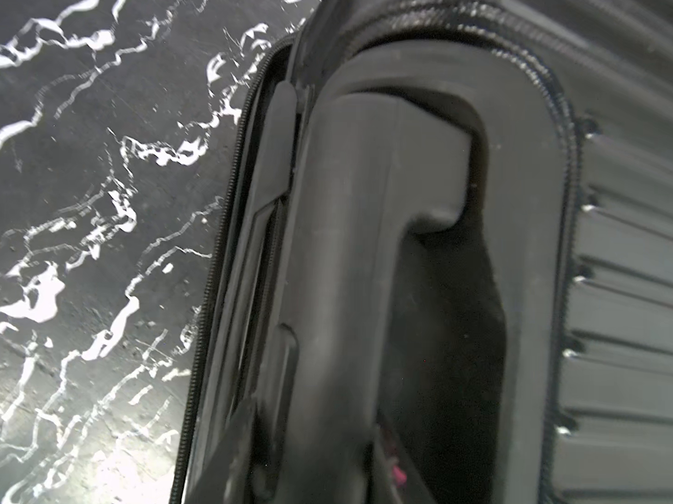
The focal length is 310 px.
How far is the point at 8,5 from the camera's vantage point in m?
0.206

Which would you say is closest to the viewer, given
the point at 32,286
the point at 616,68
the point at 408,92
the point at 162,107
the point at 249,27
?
the point at 408,92

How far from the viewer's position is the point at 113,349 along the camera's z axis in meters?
0.222

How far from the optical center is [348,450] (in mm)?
67

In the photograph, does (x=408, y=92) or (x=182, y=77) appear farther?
(x=182, y=77)

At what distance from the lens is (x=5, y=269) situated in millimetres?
200

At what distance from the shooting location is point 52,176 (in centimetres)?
21.2

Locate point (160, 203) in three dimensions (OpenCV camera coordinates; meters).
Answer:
(-0.143, -0.037, 0.239)

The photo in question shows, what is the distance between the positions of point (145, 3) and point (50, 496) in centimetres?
36.1

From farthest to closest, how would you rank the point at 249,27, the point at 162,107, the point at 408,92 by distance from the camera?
1. the point at 249,27
2. the point at 162,107
3. the point at 408,92

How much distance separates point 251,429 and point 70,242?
22.7 centimetres

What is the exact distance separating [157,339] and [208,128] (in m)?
0.168

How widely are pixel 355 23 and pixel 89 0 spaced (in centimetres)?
28.2

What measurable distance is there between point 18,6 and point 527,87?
34.3 centimetres

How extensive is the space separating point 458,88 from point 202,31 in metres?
0.274

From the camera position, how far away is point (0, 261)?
19.9 centimetres

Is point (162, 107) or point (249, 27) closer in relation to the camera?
point (162, 107)

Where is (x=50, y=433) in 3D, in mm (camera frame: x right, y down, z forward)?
(-202, 120, 205)

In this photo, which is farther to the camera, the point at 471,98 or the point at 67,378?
the point at 67,378

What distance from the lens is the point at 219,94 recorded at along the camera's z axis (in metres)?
0.260

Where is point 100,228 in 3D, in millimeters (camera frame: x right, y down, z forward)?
(-181, -17, 223)

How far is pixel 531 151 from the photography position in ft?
0.267

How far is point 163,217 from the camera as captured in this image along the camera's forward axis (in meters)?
0.239
